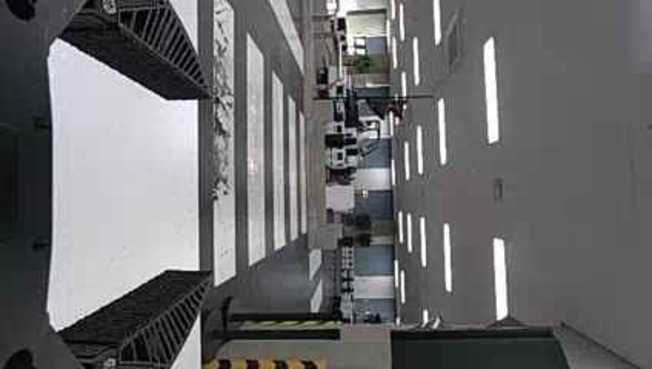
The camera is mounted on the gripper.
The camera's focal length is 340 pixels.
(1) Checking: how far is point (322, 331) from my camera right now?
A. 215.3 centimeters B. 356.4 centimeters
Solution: A
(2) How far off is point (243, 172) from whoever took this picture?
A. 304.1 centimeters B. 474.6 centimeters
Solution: A
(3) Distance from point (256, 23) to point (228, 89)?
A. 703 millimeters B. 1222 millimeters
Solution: B
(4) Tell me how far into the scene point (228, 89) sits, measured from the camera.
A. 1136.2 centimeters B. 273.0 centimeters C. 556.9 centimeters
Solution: B
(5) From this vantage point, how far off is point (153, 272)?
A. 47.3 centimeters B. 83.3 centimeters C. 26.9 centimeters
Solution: A
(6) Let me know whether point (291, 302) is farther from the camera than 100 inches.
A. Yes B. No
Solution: A
